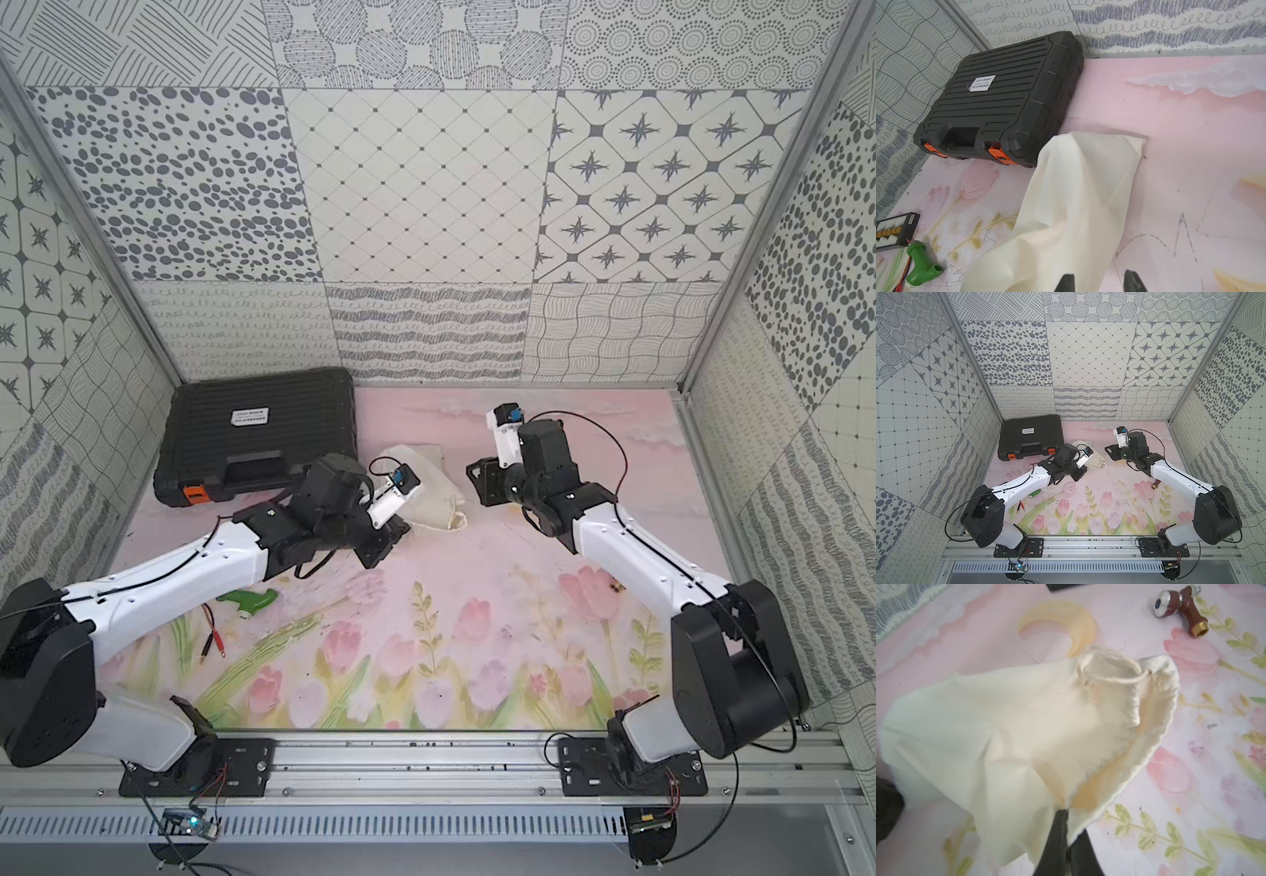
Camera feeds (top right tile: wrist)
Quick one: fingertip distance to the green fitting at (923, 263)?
Estimated at 43.5 centimetres.

